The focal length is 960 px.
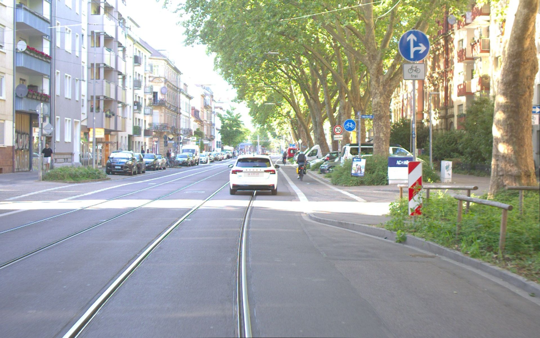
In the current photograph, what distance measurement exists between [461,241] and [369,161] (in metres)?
31.2

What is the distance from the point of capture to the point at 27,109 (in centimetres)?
6050

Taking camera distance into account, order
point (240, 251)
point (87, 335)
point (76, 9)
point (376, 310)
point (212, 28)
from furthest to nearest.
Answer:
point (76, 9), point (212, 28), point (240, 251), point (376, 310), point (87, 335)

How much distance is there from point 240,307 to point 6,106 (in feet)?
160

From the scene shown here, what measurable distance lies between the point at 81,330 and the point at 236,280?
3362mm

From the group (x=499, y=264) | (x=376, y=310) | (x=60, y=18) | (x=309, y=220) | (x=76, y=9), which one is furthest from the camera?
(x=76, y=9)

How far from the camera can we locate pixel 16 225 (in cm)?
1987

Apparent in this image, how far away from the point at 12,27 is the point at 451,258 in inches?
1836

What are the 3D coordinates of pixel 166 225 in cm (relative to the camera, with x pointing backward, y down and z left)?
(-1988, 123, 210)

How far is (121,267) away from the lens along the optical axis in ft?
41.8

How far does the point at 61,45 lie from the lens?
6915 cm

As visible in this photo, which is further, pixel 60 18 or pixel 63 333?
pixel 60 18

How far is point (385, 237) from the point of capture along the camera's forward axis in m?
18.4

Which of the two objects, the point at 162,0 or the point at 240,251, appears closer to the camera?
the point at 240,251

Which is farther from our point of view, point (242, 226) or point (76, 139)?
point (76, 139)

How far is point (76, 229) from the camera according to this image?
61.7 feet

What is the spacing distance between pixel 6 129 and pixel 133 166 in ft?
38.4

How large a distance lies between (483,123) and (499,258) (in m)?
51.5

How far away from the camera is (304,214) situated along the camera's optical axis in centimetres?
2459

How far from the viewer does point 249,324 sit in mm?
8811

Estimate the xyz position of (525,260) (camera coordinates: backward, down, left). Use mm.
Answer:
(-13509, 1321, -3607)

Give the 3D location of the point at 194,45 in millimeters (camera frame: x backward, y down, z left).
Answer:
(-59222, -7333, 4513)

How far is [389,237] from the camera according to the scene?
1829cm
